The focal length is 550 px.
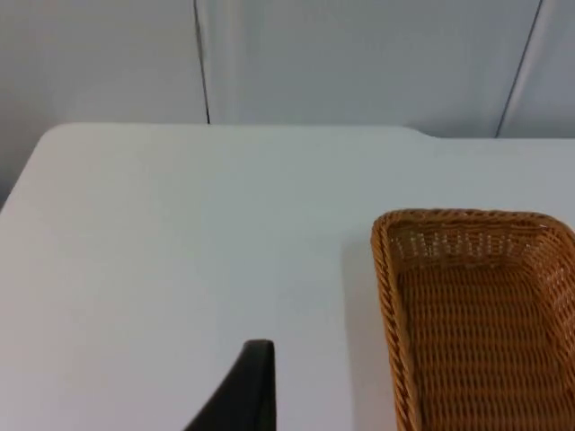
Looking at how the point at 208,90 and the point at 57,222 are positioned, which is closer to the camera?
the point at 57,222

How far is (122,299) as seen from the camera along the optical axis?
20.64 inches

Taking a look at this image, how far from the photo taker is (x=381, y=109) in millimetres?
747

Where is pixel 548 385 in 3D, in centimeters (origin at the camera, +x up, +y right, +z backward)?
(-13.2, 21.2, -45.8)

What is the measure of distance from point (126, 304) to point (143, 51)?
327 millimetres

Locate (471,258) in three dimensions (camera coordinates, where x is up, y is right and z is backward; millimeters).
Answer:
(-32, 177, -545)

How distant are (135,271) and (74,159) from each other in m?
0.209

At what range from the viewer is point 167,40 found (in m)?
0.666

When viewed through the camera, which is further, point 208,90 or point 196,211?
point 208,90

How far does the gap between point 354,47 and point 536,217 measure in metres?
0.304

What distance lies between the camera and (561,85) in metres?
0.725

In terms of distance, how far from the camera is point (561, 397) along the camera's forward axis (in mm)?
451

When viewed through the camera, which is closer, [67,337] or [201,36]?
[67,337]

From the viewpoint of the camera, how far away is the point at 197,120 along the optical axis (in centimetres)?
75.1

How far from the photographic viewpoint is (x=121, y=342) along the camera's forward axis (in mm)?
491

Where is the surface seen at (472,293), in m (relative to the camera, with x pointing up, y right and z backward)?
(-0.064, 0.171, -0.523)

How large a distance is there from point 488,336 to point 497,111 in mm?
380

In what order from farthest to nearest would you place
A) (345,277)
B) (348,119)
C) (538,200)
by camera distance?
(348,119) > (538,200) > (345,277)

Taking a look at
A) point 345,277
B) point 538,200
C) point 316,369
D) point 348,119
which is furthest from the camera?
point 348,119

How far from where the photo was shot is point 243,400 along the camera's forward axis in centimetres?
11.7

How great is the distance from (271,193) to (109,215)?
0.181 meters

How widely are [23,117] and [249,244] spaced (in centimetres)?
38.9

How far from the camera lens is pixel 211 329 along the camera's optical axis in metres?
0.502
